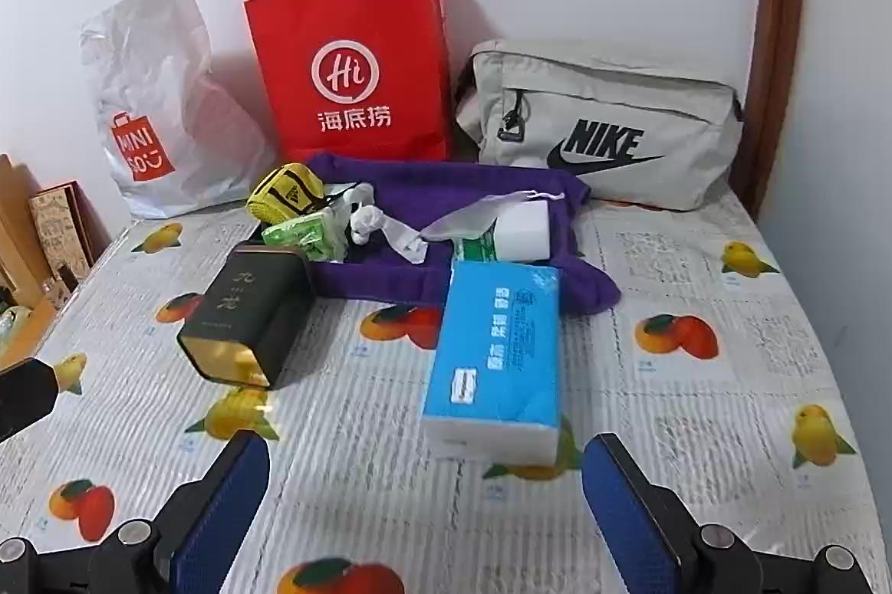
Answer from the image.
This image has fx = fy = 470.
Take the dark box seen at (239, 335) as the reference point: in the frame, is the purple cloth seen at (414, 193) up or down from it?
Up.
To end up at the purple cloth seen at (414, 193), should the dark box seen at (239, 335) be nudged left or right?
Right.
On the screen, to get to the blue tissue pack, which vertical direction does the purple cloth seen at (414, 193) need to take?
Down.
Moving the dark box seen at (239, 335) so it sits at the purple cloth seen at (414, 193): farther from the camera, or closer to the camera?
Farther.
